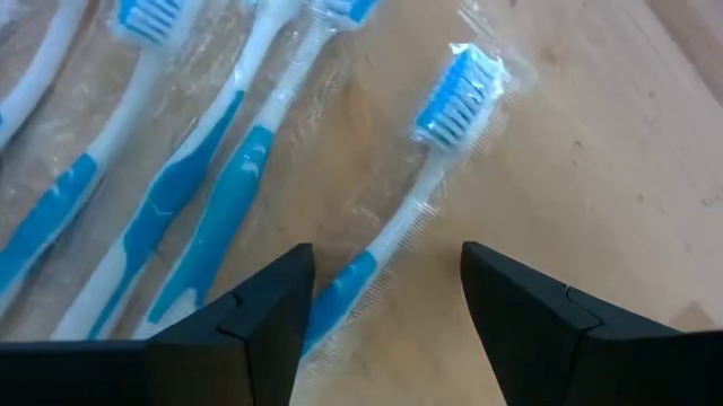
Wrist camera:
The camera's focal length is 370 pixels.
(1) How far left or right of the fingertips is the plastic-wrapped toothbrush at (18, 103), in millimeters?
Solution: Probably 101 mm left.
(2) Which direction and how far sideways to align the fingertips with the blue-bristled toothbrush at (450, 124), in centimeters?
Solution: Best guess: 1.4 cm right.
